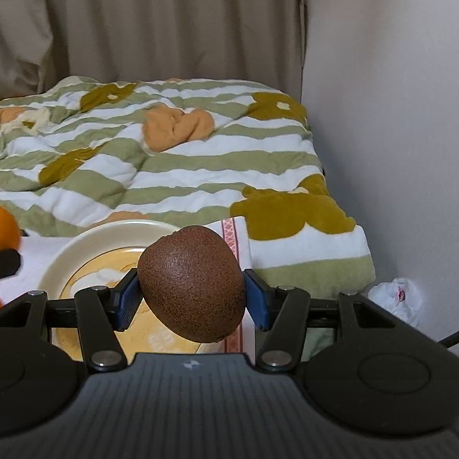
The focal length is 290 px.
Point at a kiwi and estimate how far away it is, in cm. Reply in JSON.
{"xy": [191, 283], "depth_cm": 12.0}
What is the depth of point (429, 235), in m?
0.46
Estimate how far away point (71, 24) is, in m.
1.06
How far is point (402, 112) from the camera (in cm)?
52.3
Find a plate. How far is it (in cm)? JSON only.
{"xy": [99, 257], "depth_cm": 32.6}
